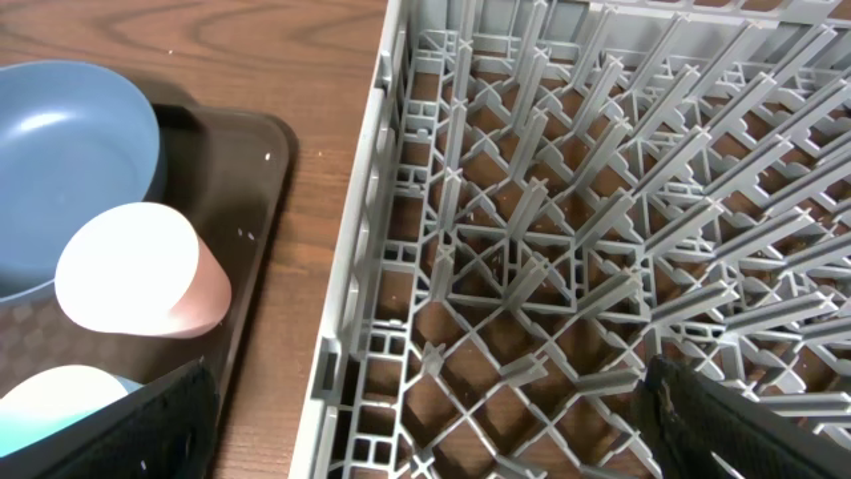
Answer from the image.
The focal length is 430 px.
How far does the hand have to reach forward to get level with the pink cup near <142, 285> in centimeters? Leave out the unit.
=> 13.0
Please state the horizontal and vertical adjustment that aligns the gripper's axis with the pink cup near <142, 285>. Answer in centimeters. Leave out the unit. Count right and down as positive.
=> [-15.4, 5.0]
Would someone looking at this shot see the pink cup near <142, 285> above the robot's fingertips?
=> yes
